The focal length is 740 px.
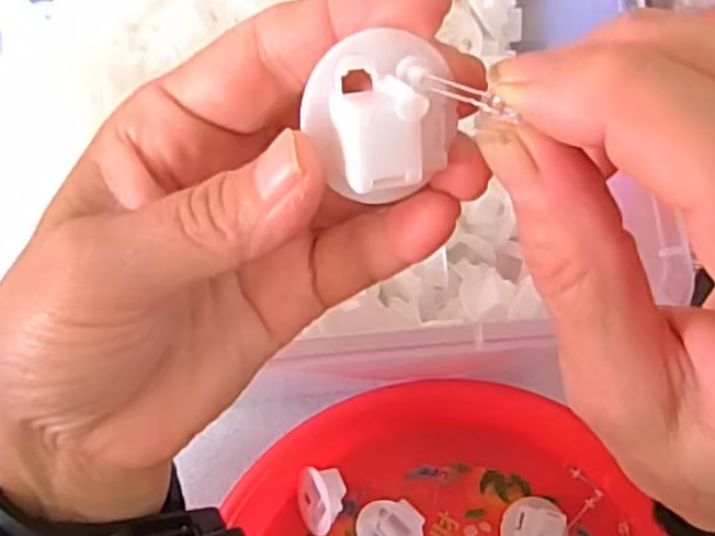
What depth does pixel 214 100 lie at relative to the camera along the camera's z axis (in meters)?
0.180

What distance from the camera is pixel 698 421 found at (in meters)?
0.139

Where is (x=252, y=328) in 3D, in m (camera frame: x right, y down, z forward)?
(-0.028, 0.017, 0.203)

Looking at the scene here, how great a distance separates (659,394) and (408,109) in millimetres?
74

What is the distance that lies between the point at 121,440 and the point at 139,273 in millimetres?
56

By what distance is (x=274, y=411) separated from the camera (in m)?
0.383

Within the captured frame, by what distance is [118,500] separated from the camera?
212 millimetres

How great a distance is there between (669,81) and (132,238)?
0.109 meters

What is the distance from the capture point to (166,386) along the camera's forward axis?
19.6 cm

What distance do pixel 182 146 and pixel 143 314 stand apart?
0.041m

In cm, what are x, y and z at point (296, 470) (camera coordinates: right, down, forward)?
(-3.0, 10.1, 35.7)

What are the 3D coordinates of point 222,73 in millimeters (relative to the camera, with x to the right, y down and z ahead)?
(-29, -41, 179)

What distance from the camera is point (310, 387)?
1.269ft

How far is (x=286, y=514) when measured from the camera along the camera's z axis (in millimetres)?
357

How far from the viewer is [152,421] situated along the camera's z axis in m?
0.194

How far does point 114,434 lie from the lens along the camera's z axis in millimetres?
195

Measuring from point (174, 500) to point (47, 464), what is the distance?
0.045 metres
